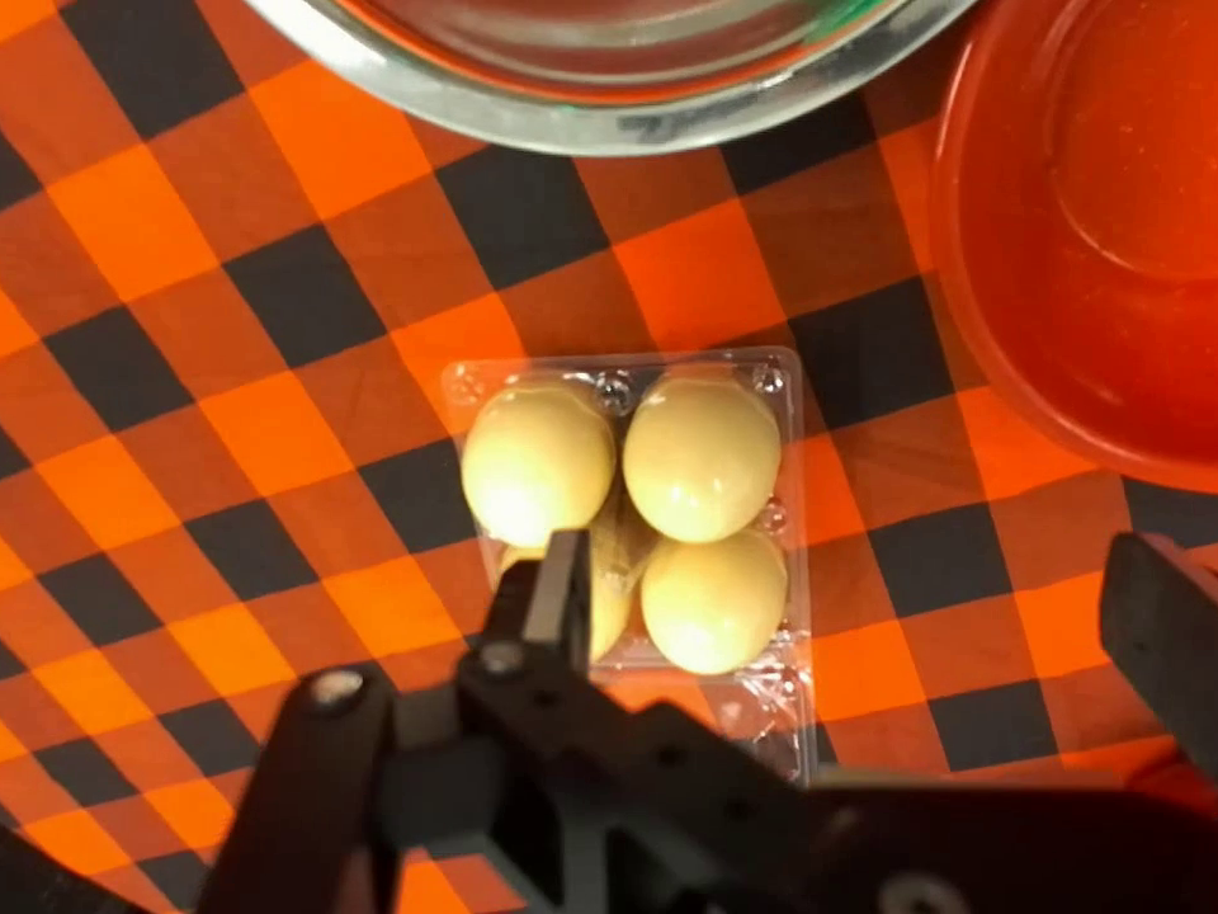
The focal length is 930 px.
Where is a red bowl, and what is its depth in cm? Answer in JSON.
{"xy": [1204, 188], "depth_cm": 24.7}
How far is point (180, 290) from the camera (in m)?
0.305
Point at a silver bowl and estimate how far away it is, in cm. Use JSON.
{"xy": [572, 78], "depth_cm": 19.8}
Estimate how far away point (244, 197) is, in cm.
28.7
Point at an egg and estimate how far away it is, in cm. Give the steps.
Position in the image: (702, 436)
Edge pixels: (701, 372), (701, 541)
Size in pixels = 541 - 372 = 169 px
True size ≈ 4.8 cm
Depth = focal length × true size / size in pixels = 930 × 4.8 / 169 = 26.4 cm
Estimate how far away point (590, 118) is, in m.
0.188
